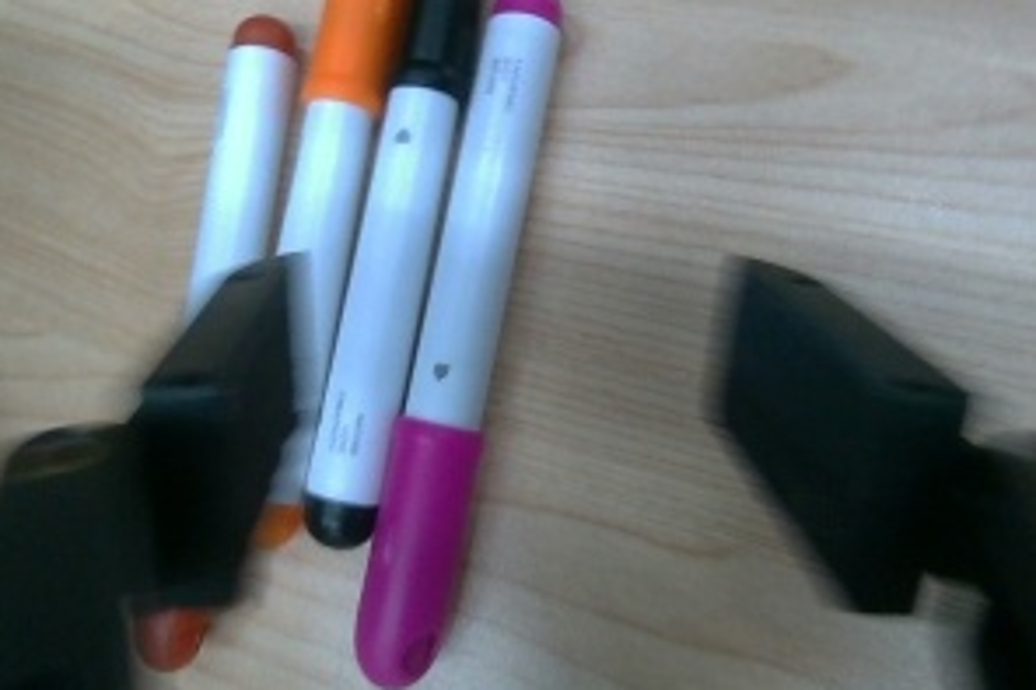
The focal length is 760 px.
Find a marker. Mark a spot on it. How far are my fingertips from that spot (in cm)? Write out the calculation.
Where the fingertips would meet: at (496, 320), depth ≈ 11.2 cm
Marker: at (435, 439), depth ≈ 13.7 cm
Ahead = object depth - fingertip depth = 13.7 - 11.2 = 2.5 cm
Right of the fingertips ≈ -0.9 cm
Down from the fingertips ≈ 2.3 cm
Total distance = sqrt(ahead^2 + right^2 + down^2) = sqrt(2.5^2 + (-0.9)^2 + 2.3^2) = 3.5 cm
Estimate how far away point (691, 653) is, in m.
0.13
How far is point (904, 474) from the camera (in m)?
0.07
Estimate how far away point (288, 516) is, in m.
0.15
